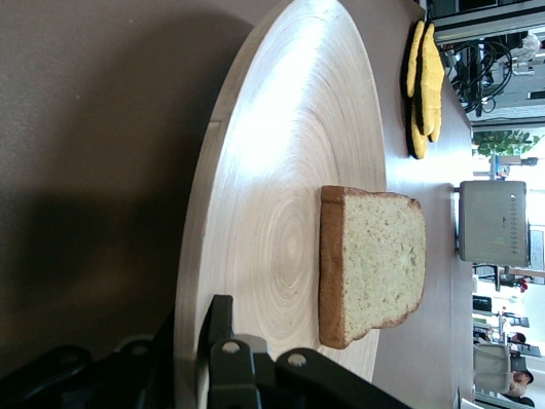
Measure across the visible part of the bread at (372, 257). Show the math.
Physical size ≈ 10.4 cm
Opposite edges: (371, 328), (373, 193)
Apparent size = √((373 - 371)² + (328 - 193)²) = 135 px
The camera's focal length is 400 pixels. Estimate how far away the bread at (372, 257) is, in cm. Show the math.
Distance = focal length · physical size / apparent size = 400 · 10.4 / 135 = 30.8 cm
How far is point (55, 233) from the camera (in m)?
0.140
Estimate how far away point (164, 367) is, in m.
0.116
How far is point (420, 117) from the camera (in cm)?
61.3
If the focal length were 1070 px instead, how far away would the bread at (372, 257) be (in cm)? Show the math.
Distance = focal length · physical size / apparent size = 1070 · 10.4 / 135 = 82.4 cm
